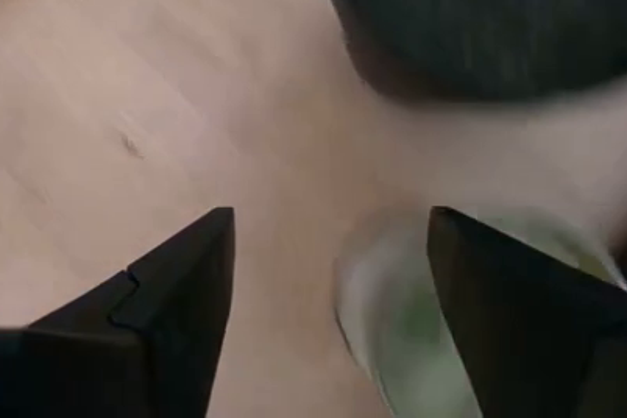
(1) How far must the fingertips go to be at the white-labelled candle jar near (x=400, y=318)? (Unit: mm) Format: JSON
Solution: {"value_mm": 136}
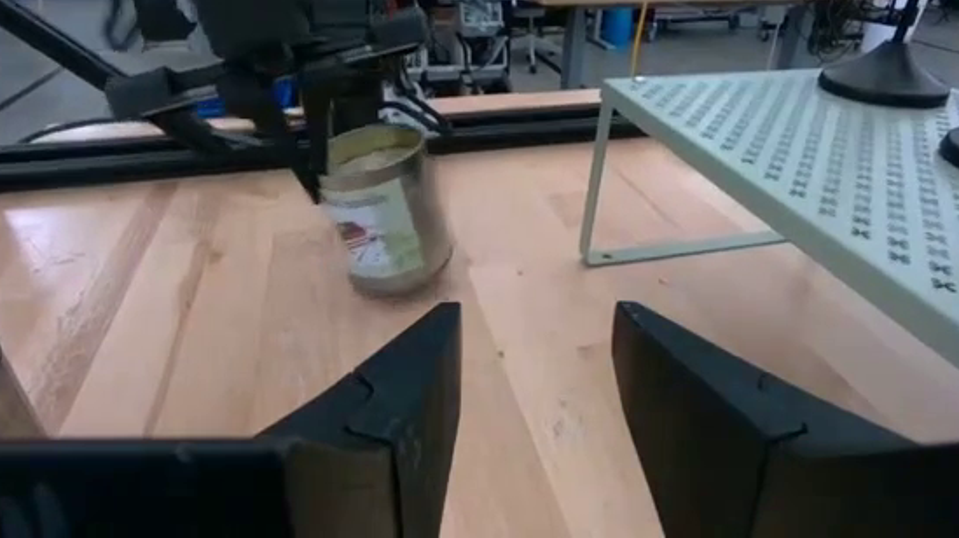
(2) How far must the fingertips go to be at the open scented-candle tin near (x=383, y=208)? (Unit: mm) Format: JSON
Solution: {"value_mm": 245}
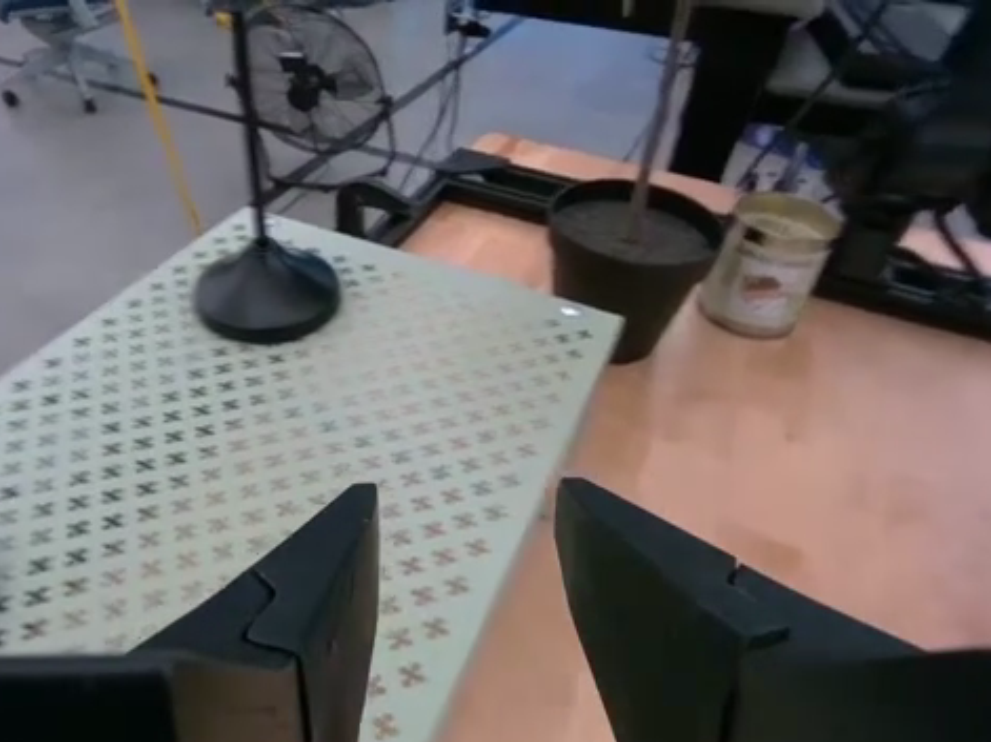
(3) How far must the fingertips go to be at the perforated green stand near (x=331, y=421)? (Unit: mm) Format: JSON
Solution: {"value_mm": 157}
